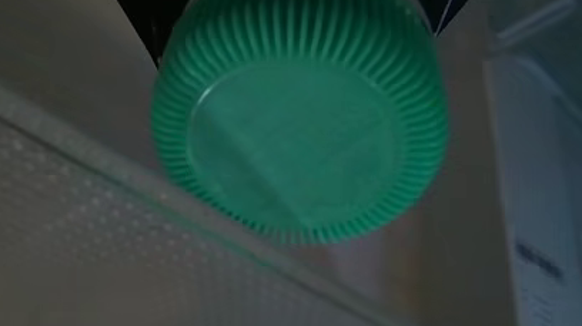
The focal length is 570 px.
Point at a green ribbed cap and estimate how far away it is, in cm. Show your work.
Position in the image: (298, 108)
Edges: (154, 98), (444, 98)
Span in pixels = 444 − 154 = 290 px
True span ≈ 3.3 cm
Depth = focal length × true span / span in pixels = 570 × 3.3 / 290 = 6.5 cm
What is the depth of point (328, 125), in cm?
6.4
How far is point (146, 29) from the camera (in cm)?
7.8
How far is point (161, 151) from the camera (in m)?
0.072
